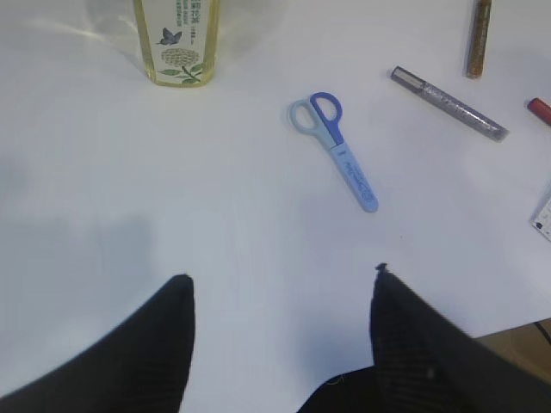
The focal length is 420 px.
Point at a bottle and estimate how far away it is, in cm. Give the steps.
Pixel: (176, 29)
Opposite edges: (140, 43), (215, 43)
Size in pixels = 215 - 140 = 75 px
True size ≈ 5.6 cm
Distance = focal length * true size / size in pixels = 420 * 5.6 / 75 = 31.4 cm
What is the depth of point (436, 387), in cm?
7.8
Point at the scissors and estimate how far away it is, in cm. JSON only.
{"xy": [324, 129], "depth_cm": 39.0}
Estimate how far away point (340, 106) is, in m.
0.403
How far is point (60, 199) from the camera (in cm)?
33.4
